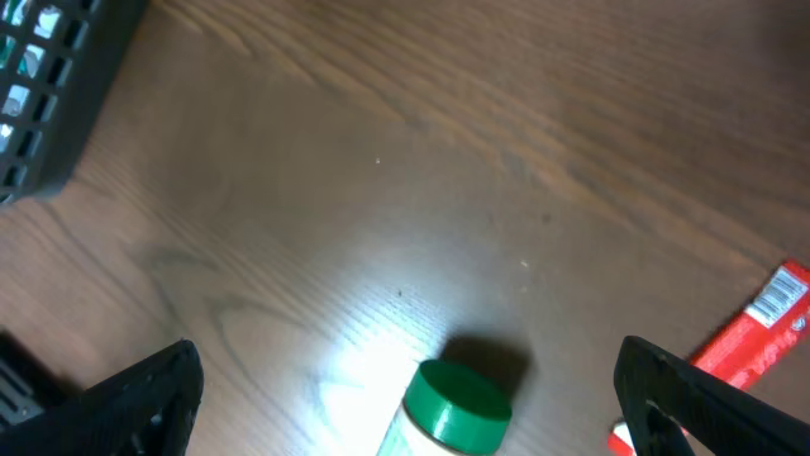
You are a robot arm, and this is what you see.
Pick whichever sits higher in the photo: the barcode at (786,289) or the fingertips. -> The barcode at (786,289).
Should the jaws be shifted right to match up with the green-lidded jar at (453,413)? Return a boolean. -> true
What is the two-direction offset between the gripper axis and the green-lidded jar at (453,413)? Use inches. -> 1 in right, 5 in down.
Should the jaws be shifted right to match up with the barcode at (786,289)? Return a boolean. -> true
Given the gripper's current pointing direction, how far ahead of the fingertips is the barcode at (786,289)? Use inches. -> Roughly 5 in.
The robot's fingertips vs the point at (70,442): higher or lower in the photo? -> Higher.
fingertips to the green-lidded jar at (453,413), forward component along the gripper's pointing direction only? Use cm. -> 10 cm forward.
